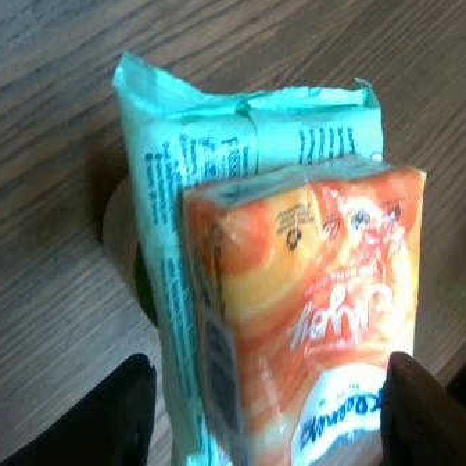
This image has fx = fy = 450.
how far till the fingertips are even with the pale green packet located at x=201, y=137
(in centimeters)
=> 3.2
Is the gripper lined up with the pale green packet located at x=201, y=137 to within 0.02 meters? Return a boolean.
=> False
